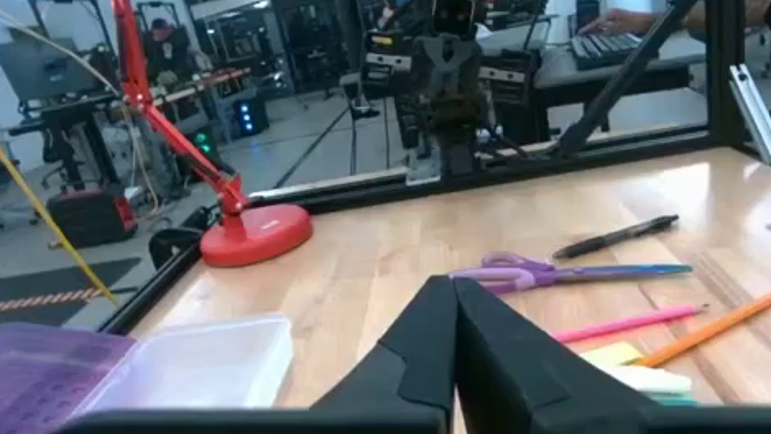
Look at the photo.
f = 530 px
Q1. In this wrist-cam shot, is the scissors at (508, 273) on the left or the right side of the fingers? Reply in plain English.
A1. Right, as far as I can tell.

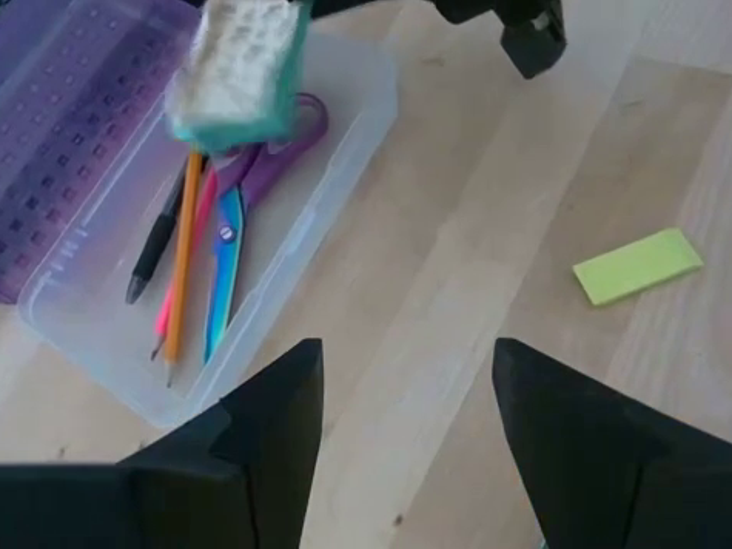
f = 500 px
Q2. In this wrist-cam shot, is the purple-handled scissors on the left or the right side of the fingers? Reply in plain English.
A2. Left, as far as I can tell.

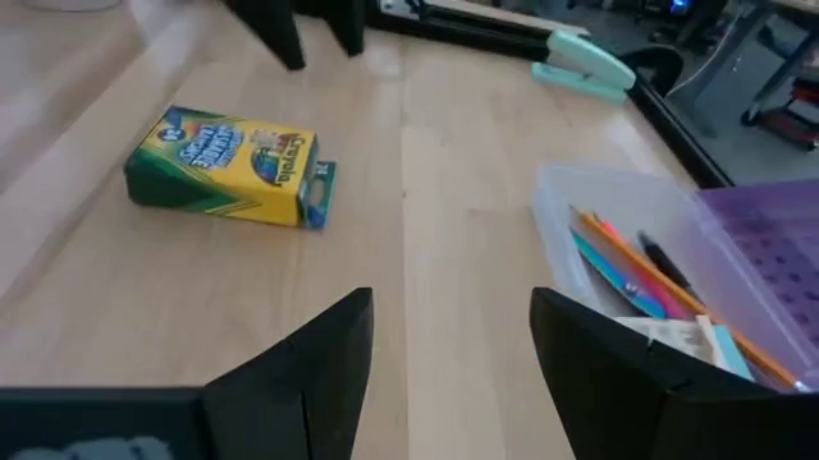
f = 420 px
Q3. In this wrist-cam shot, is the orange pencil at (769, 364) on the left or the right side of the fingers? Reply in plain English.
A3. Right, as far as I can tell.

